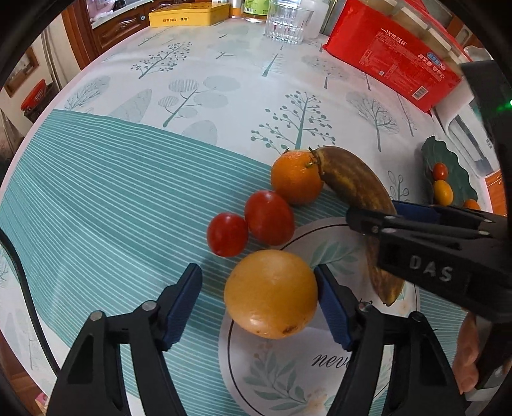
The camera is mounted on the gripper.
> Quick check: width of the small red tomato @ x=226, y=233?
0.025 metres.
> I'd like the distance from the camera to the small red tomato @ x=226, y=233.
0.116 metres.
